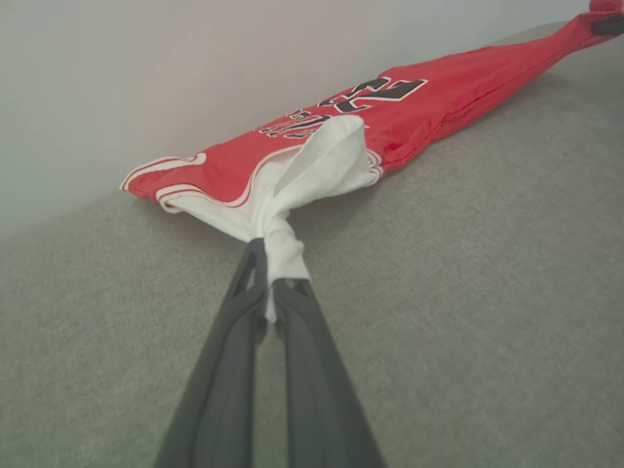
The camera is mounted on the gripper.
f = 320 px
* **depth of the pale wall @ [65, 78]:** 33.5cm
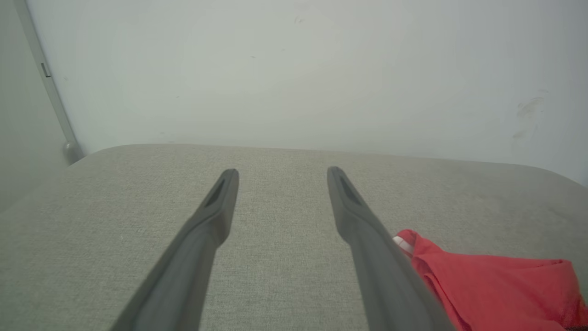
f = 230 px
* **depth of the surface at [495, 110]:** 66.5cm
